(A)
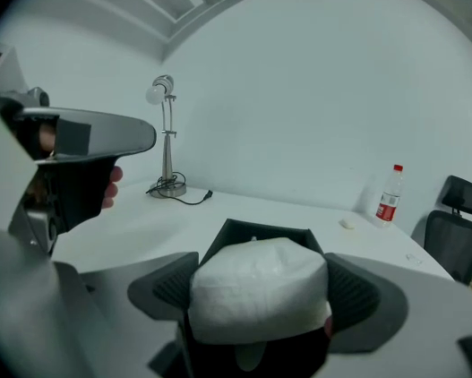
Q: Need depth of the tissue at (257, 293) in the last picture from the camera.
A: 2.3 inches
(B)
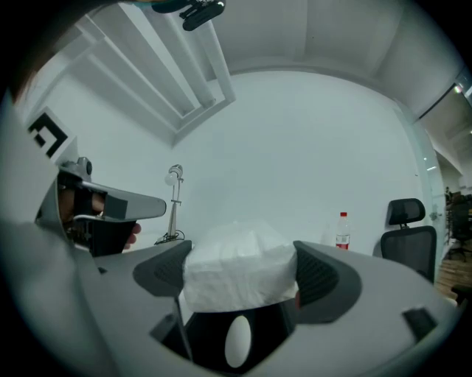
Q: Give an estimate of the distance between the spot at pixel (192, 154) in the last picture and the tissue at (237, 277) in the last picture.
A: 33.5 inches
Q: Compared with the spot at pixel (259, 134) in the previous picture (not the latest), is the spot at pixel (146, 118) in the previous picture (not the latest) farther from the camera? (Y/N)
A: Y
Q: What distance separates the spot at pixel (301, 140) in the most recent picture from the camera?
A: 24.5 inches
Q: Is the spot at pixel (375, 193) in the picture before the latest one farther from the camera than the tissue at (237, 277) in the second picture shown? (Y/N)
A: Y
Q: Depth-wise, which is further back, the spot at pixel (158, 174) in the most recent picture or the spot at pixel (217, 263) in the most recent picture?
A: the spot at pixel (158, 174) in the most recent picture
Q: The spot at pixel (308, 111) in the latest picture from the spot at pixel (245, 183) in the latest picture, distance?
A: 28.4 inches
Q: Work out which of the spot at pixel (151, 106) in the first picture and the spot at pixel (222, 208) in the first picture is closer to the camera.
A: the spot at pixel (222, 208) in the first picture
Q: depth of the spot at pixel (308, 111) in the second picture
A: 25.7 inches
